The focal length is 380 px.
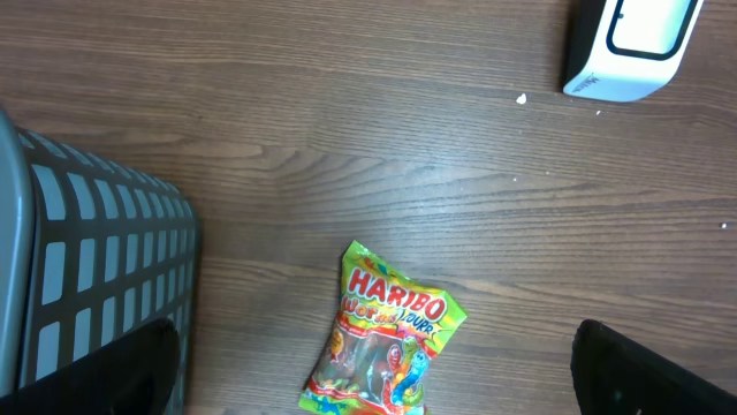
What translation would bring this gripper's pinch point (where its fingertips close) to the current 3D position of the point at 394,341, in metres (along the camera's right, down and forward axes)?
(0.024, 0.102, 0.286)

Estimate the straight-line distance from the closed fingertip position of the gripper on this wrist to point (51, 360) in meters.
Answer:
0.160

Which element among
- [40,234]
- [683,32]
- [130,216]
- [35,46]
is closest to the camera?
[40,234]

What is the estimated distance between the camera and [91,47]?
0.397 metres

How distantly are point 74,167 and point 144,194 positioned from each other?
7.2 cm

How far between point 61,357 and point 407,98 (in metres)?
0.354

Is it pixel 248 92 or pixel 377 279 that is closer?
pixel 377 279

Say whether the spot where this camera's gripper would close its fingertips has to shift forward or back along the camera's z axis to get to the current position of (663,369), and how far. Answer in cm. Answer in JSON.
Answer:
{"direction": "back", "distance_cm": 2.8}

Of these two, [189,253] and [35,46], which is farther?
[35,46]

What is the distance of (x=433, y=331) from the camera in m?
0.379

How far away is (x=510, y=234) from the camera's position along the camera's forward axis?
0.414 meters

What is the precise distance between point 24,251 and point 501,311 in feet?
1.314

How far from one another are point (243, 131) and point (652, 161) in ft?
1.500

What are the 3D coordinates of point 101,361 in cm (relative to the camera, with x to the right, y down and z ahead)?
(-5.1, 2.9, 7.1)

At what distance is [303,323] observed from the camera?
40.6 cm

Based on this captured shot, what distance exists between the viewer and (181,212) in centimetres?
32.7

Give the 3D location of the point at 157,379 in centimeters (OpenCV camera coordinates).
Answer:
(-4.9, 3.9, 8.5)

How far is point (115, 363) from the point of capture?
0.237 feet

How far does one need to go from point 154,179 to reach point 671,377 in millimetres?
345

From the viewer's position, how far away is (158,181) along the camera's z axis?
315 millimetres

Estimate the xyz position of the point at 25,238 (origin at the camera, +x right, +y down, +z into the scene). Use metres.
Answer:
(-0.128, 0.011, 0.137)

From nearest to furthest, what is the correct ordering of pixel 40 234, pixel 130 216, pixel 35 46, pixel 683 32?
pixel 40 234
pixel 130 216
pixel 683 32
pixel 35 46

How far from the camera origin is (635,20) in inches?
13.48

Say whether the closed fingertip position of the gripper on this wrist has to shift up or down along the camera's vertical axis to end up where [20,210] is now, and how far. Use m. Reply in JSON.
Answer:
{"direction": "up", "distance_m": 0.033}

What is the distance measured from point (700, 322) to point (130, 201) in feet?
1.895

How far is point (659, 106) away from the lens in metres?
0.419
